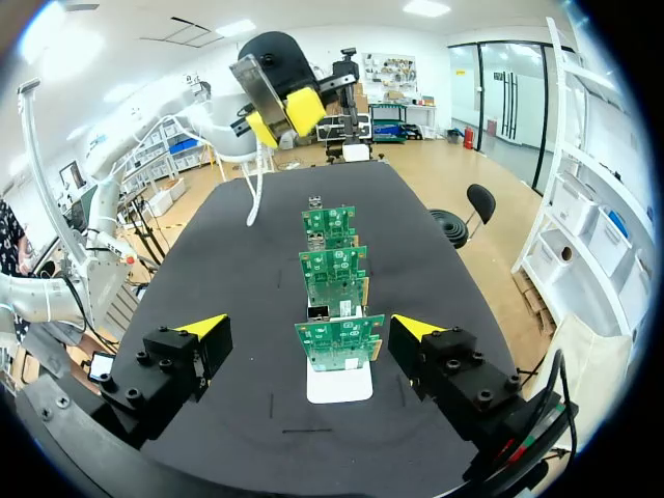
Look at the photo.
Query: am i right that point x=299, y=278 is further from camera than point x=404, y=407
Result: yes
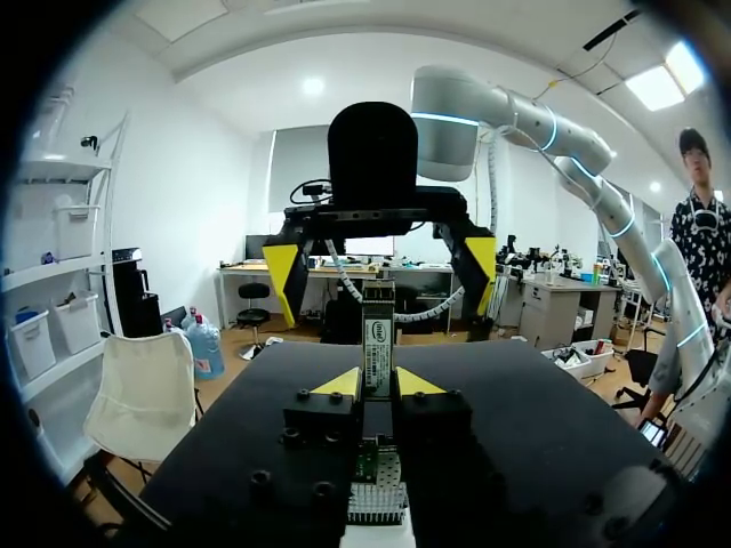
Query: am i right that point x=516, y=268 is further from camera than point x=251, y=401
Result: yes
